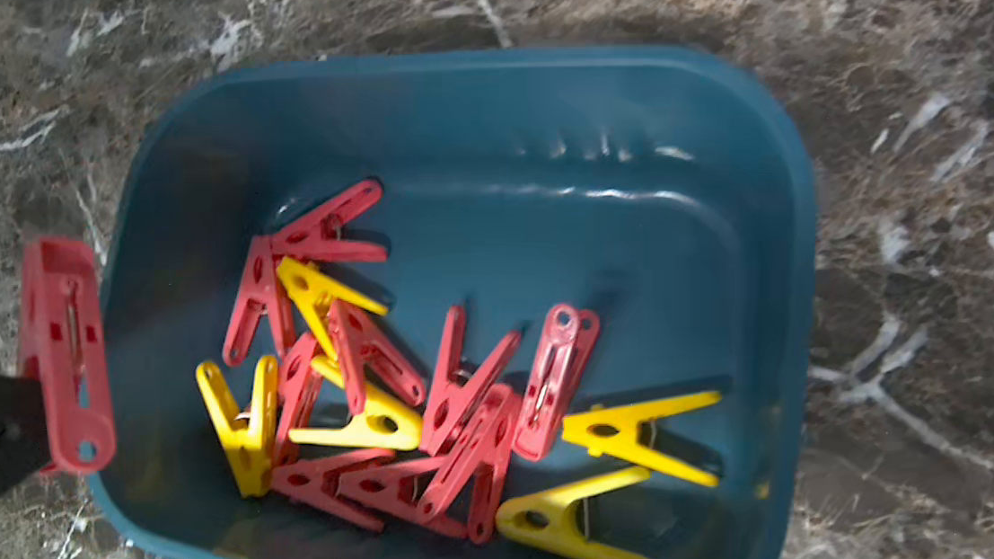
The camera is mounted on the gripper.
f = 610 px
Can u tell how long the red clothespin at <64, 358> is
At its longest, the red clothespin at <64, 358> measures roughly 54 mm.
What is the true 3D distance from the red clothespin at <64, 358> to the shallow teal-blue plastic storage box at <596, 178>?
The red clothespin at <64, 358> and the shallow teal-blue plastic storage box at <596, 178> sit about 179 mm from each other.
